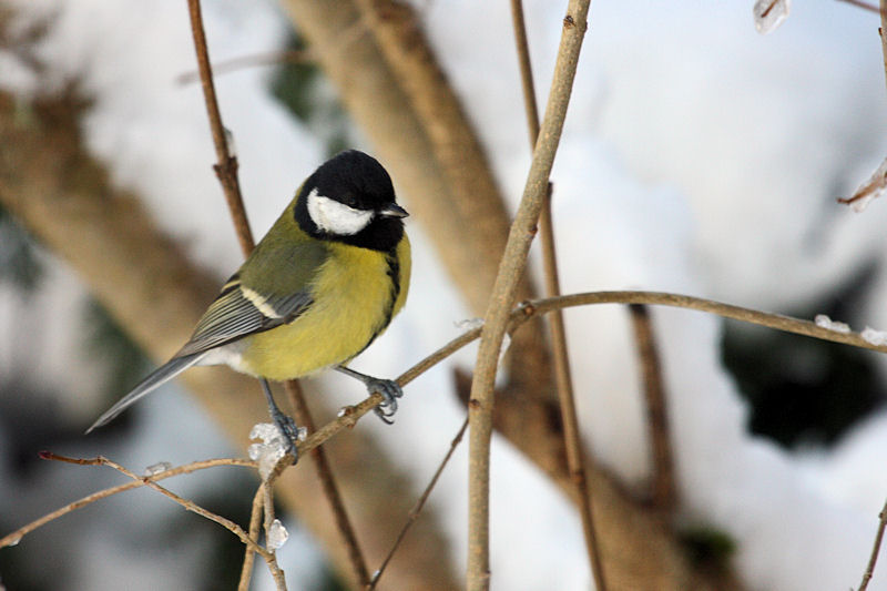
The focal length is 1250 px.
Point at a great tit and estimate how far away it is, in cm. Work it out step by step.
Location: (308, 289)
Opposite edges: (87, 431), (393, 187)
Size in the image = sqrt((393 - 87)^2 + (431 - 187)^2) = 391 px
Real size ≈ 11.7 cm
Depth = focal length * real size / size in the image = 1250 * 11.7 / 391 = 37.4 cm
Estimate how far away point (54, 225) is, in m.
0.436
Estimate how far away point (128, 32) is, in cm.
45.6
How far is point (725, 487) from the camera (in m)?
0.428
